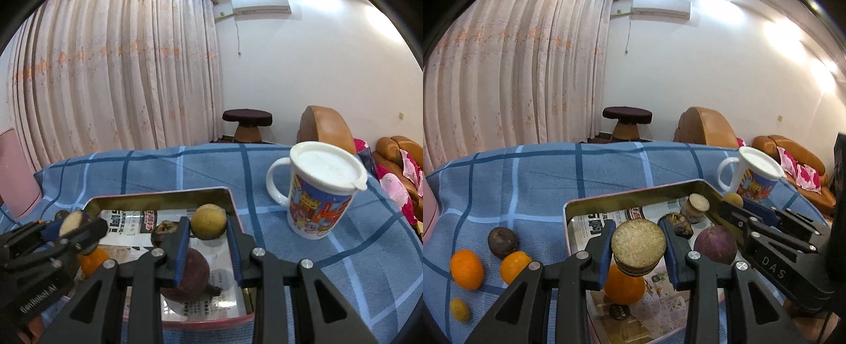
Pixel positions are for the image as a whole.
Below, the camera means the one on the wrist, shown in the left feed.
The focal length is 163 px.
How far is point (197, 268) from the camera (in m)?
0.11
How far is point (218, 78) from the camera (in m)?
1.99
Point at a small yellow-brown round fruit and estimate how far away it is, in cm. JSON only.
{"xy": [209, 221], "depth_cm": 11.1}
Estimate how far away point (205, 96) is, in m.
1.93
